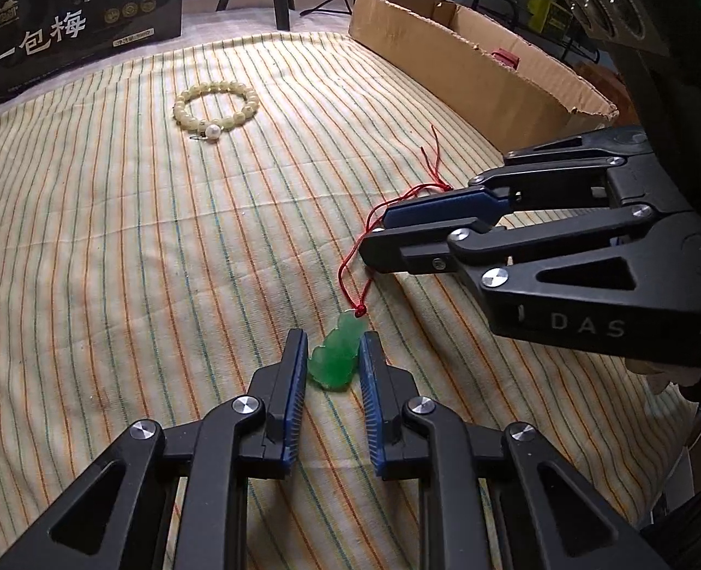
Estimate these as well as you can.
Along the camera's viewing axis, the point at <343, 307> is 135 mm out.
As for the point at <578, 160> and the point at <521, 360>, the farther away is the point at <521, 360>.
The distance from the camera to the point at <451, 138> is 213 mm.
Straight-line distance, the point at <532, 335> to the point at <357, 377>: 66 mm.
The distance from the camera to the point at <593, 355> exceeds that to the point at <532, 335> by 71 mm.
